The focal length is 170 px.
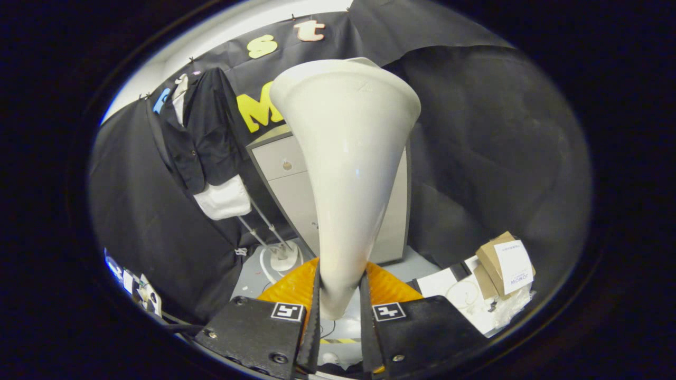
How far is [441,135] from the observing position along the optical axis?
557mm

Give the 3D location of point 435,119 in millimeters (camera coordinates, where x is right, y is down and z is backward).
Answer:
(368, -337, -540)

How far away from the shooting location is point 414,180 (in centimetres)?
86.5

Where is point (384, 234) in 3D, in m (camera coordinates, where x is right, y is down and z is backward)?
(0.213, 0.244, -0.826)

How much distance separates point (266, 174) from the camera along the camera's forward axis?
56.0 cm

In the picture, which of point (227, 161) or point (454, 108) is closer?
point (454, 108)

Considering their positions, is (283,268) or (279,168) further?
(283,268)

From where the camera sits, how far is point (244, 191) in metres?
0.616

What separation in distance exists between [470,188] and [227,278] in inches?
81.16

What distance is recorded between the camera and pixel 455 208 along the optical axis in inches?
25.55

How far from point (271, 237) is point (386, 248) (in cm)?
90.2

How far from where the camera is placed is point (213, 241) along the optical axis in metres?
1.206

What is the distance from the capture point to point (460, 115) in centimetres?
40.9

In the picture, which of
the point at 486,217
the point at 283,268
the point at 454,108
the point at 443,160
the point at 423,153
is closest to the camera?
the point at 454,108

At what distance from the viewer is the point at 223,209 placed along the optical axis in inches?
24.42

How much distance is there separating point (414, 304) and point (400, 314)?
0.011 meters

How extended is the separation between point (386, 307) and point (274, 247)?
4.019 feet

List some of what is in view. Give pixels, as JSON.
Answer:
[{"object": "box", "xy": [494, 258]}, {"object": "garment steamer", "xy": [346, 158]}, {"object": "jacket", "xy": [203, 132]}]
